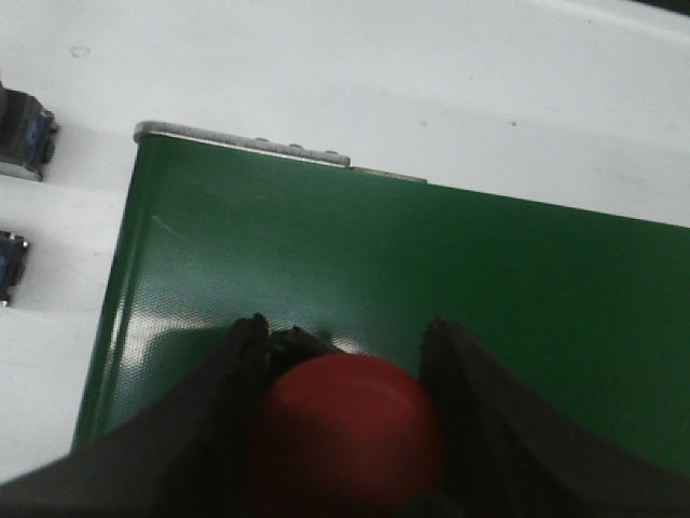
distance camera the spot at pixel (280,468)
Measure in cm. I'd say 10.0 centimetres.
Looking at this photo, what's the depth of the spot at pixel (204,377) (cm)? Maybe 9.4 centimetres.
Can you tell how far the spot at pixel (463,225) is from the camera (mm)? 211 millimetres.
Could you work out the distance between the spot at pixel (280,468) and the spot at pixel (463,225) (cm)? Roughly 13.5 centimetres.
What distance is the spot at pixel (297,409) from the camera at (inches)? About 4.1 inches.
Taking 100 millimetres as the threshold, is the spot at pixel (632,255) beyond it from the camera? yes
